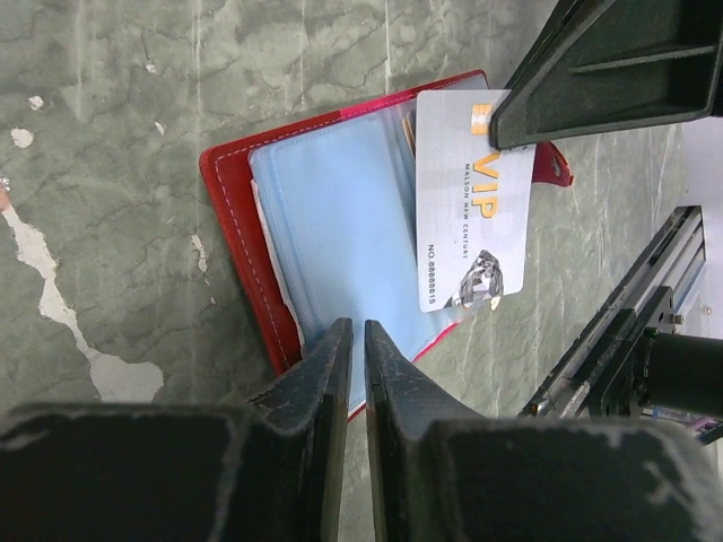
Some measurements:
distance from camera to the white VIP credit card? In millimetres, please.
178 mm
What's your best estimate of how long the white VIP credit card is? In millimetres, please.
89 mm
